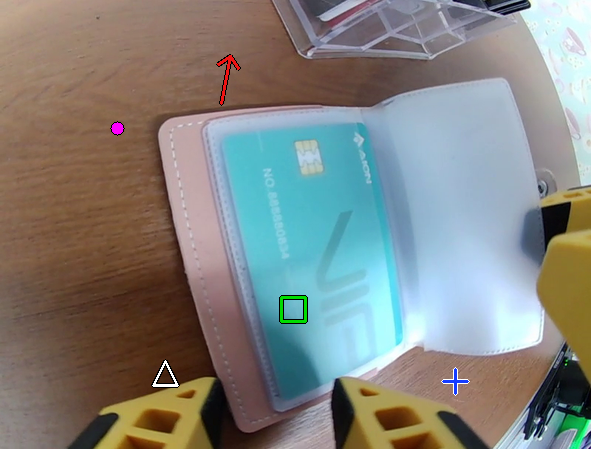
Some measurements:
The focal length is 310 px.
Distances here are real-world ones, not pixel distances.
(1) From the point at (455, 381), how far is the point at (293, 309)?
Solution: Roughly 4.6 inches
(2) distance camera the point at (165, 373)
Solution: Roughly 3.3 inches
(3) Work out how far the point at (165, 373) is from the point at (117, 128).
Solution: Roughly 3.0 inches
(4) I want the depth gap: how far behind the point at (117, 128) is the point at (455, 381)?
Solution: Roughly 2.1 inches
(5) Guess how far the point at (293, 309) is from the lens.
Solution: Roughly 3.8 inches
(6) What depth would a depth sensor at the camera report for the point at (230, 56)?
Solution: Roughly 3.8 inches
